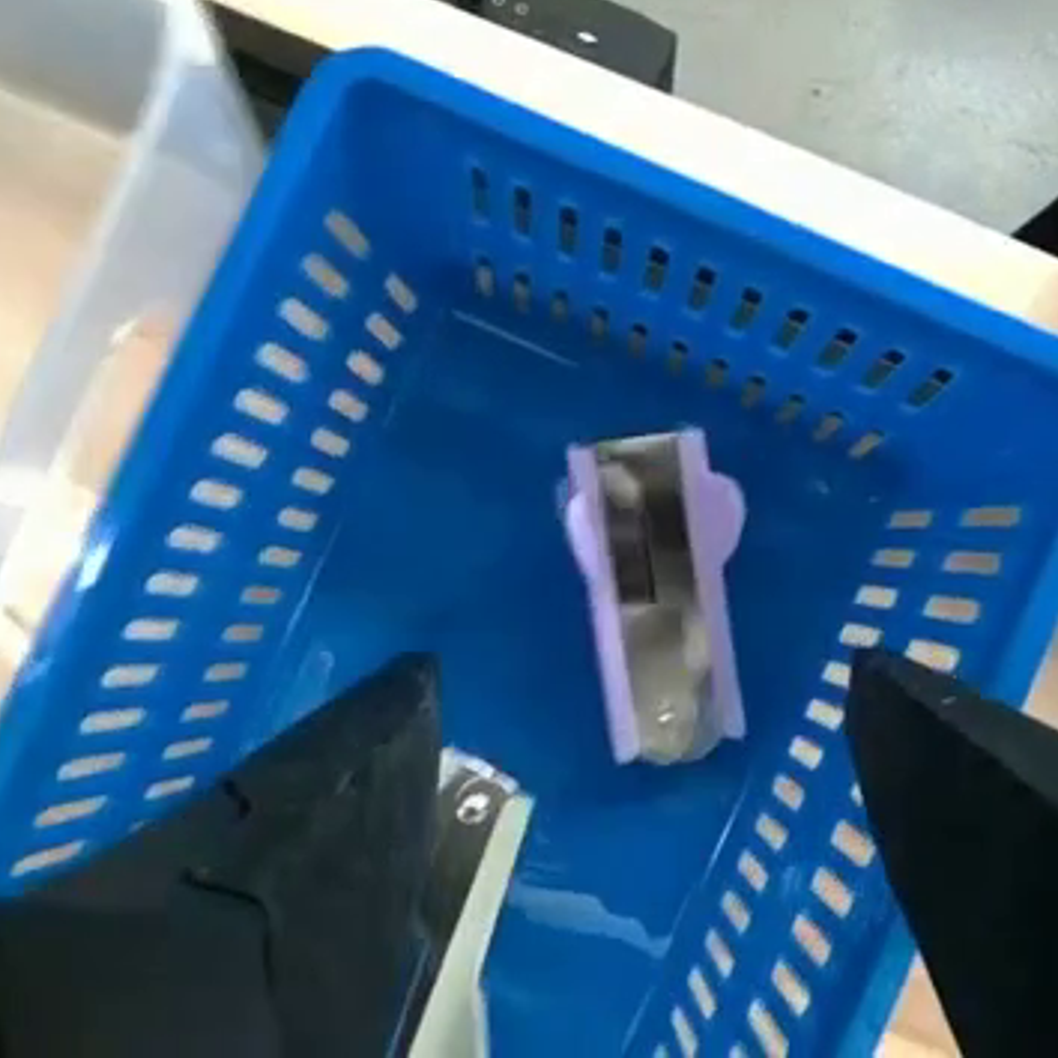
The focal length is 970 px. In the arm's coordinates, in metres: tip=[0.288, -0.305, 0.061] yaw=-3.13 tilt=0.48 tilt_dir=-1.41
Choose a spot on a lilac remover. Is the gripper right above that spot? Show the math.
Lilac remover: pixel (647, 593)
Going straight down, the gripper lands at: (656, 670)
Gap right in the image: about -0.001 m
Gap up in the image: about 0.012 m
Image right, in the arm's axes = (cos(yaw), sin(yaw)) = (cos(-3.13), sin(-3.13)) = (-1.000, -0.012)
Image up, in the arm's axes = (-sin(yaw), cos(yaw)) = (0.012, -1.000)
Move = gap right * image right + gap up * image up = -0.001 * (-1.000, -0.012) + 0.012 * (0.012, -1.000) = (0.001, -0.012) m
Goal = tip + move = (0.288, -0.305) + (0.001, -0.012) = (0.289, -0.317) m
Distance to move = sqrt(0.001^2 + (-0.012)^2) = 0.012 m
Lined up (within 0.02 m)? 0.012 < 0.02, so yes
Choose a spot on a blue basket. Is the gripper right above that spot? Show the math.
Blue basket: pixel (942, 372)
Going straight down, the gripper lands at: (656, 670)
Gap right in the image: about 0.038 m
Gap up in the image: about 0.041 m
Image right, in the arm's axes = (cos(yaw), sin(yaw)) = (cos(-3.13), sin(-3.13)) = (-1.000, -0.012)
Image up, in the arm's axes = (-sin(yaw), cos(yaw)) = (0.012, -1.000)
Move = gap right * image right + gap up * image up = 0.038 * (-1.000, -0.012) + 0.041 * (0.012, -1.000) = (-0.038, -0.041) m
Goal = tip + move = (0.288, -0.305) + (-0.038, -0.041) = (0.250, -0.346) m
Distance to move = sqrt((-0.038)^2 + (-0.041)^2) = 0.056 m
Lined up (within 0.02 m)? 0.056 >= 0.02, so no
